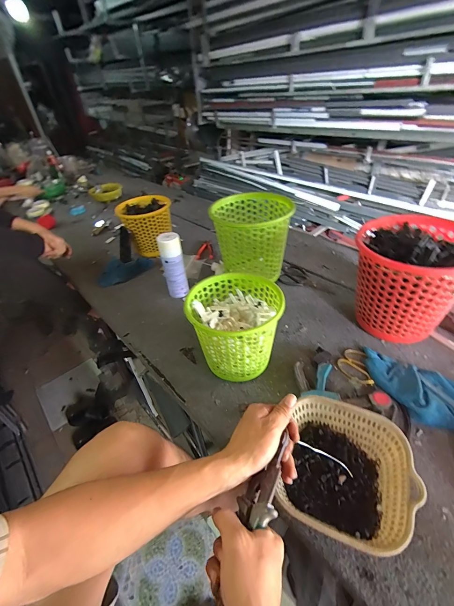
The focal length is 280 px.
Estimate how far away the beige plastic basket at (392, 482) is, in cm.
45.3
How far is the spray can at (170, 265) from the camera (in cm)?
87.5
